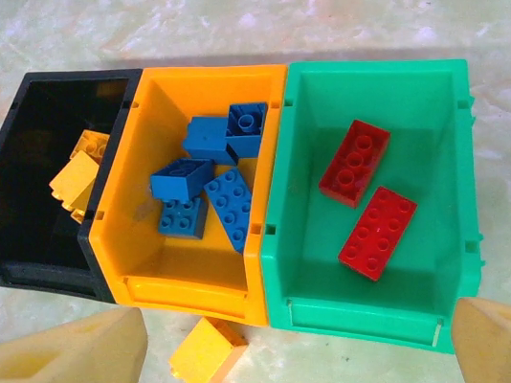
**Question:** Q: in the tool frame, how should the end effector translate to align with the orange lego at (206, 356)? Reply in plain English.
**Answer:** Depth aside, aligning with the orange lego at (206, 356) needs a move of 5.9 centimeters left and 14.6 centimeters down.

**Question:** Measured only along the gripper's pointing direction, how far away from the fingertips is the orange lego at (206, 356)? Reply in plain English.
**Answer:** Projected onto the approach axis, the distance from the fingertips to the orange lego at (206, 356) comes to 10.8 centimeters.

**Question:** Distance of the orange bin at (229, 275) from the gripper fingertips? Reply in plain English.
**Answer:** The orange bin is located 21.6 centimeters from the end effector's fingertips.

